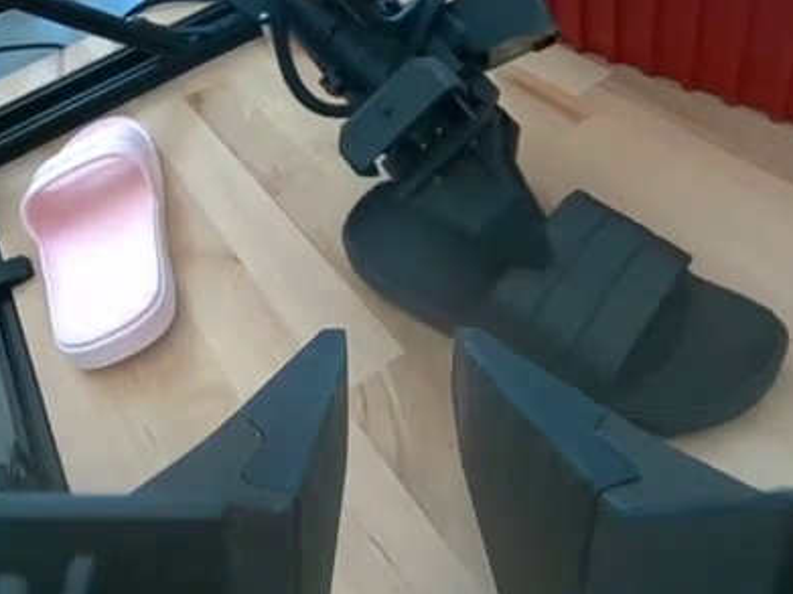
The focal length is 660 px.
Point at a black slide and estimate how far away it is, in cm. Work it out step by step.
Pixel: (664, 343)
Opposite edges: (369, 193), (770, 385)
Size in pixels = sqrt((770 - 369)^2 + (385 - 193)^2) = 445 px
True size: about 23.7 cm
Distance from the camera = focal length * true size / size in pixels = 660 * 23.7 / 445 = 35.2 cm
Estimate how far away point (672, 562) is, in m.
0.048
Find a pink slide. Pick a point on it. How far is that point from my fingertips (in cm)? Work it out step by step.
Where the fingertips would meet: at (408, 348), depth: about 10.9 cm
Pink slide: at (92, 201), depth: about 47.9 cm
Ahead = object depth - fingertip depth = 47.9 - 10.9 = 37.0 cm
Right of the fingertips: about -19.6 cm
Down from the fingertips: about -4.4 cm
Straight-line distance = sqrt(ahead^2 + right^2 + down^2) = sqrt(37.0^2 + (-19.6)^2 + (-4.4)^2) = 42.1 cm
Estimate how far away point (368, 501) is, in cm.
32.0
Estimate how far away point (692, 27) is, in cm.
43.9
